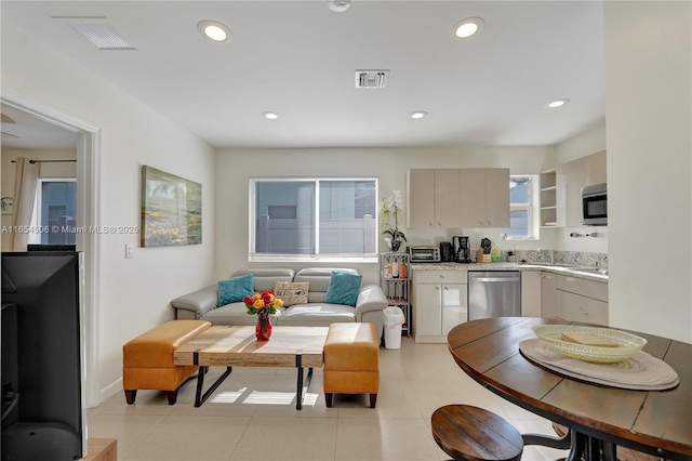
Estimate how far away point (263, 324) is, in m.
2.535
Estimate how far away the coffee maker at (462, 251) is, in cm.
418.4
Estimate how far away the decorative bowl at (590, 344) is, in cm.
98.5
